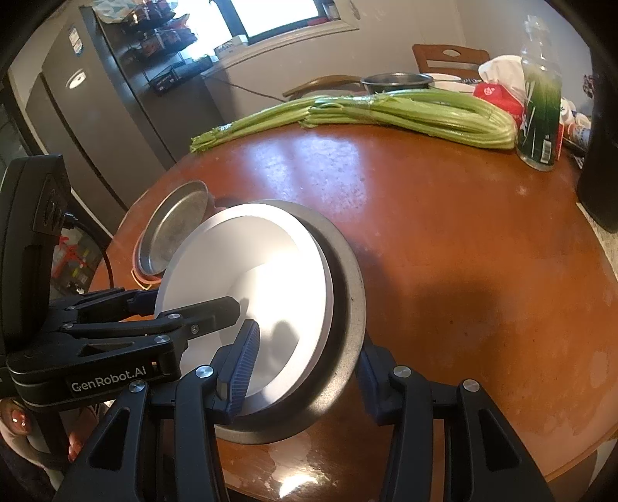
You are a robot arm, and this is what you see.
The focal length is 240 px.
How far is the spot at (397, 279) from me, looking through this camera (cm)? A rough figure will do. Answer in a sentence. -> The camera is separated from the spot at (397, 279) by 18 centimetres.
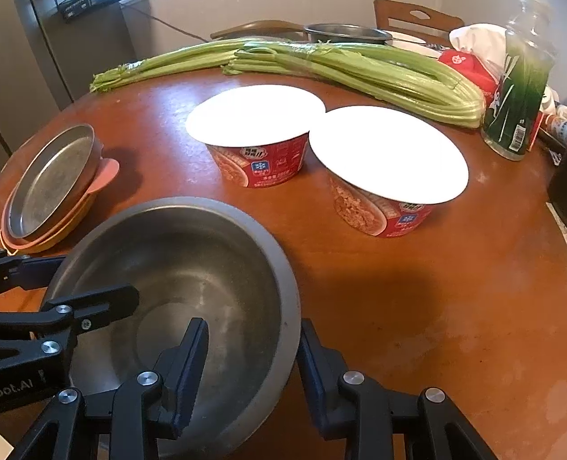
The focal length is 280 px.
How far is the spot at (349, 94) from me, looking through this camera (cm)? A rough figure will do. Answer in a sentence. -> The camera is separated from the spot at (349, 94) by 33 centimetres.
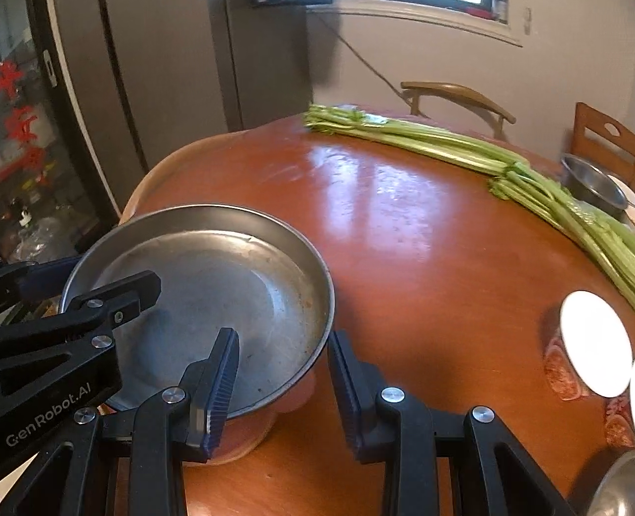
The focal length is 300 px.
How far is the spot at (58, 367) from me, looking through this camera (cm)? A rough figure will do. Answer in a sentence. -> The camera is separated from the spot at (58, 367) by 6 centimetres.
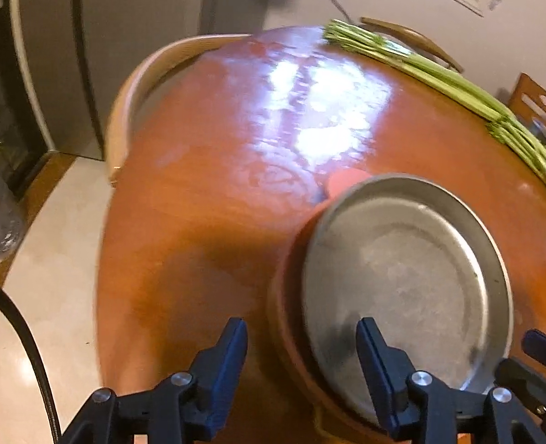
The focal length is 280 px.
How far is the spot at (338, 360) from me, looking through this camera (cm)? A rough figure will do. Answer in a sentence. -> The camera is separated from the spot at (338, 360) by 11 centimetres.
